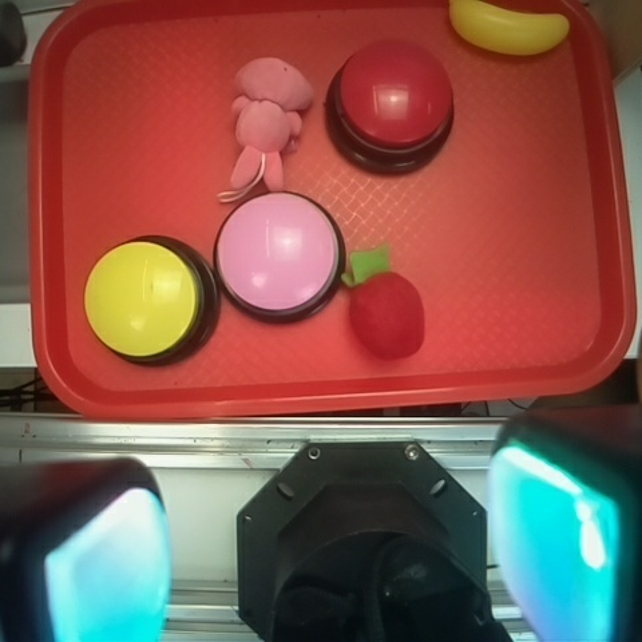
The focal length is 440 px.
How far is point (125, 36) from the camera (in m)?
0.29
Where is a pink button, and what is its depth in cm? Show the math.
Location: (278, 250)
Opposite edges: (234, 300), (324, 211)
Apparent span = sqrt((324 - 234)^2 + (300 - 211)^2) = 127 px
Actual span ≈ 7.8 cm
Distance from the camera = focal length * actual span / apparent span = 440 * 7.8 / 127 = 27.0 cm
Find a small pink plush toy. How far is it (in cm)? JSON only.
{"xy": [265, 122], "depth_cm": 26.4}
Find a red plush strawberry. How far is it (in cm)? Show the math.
Location: (387, 314)
Opposite edges: (371, 252), (398, 358)
Apparent span = sqrt((398 - 371)^2 + (358 - 252)^2) = 109 px
Actual span ≈ 6.8 cm
Distance from the camera = focal length * actual span / apparent span = 440 * 6.8 / 109 = 27.4 cm
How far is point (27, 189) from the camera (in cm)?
28.0
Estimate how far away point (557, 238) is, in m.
0.30
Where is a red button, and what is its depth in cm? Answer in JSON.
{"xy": [389, 98], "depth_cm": 26.2}
